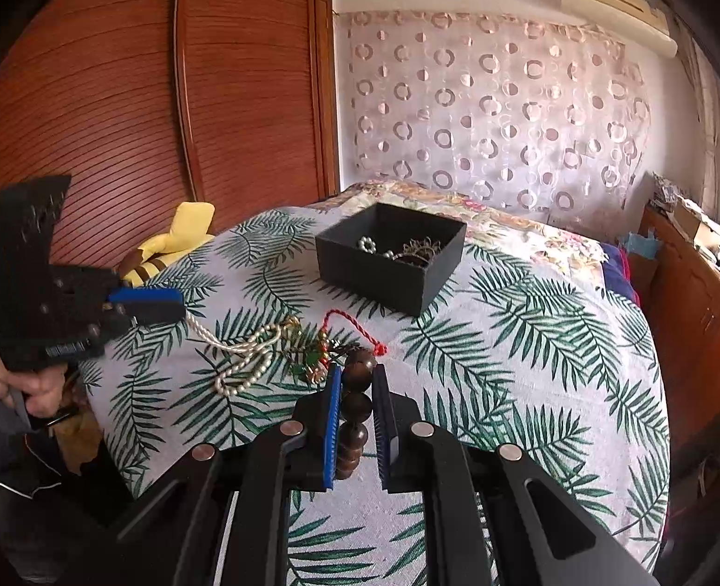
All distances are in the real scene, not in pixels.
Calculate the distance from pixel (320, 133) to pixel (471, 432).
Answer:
145.1 cm
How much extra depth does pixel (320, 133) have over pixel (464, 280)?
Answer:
95.3 cm
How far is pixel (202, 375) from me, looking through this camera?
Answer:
22.3 cm
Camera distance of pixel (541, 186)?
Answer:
161.2 cm
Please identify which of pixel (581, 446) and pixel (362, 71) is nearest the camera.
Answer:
pixel (581, 446)
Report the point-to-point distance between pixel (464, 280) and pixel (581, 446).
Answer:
22.5 cm
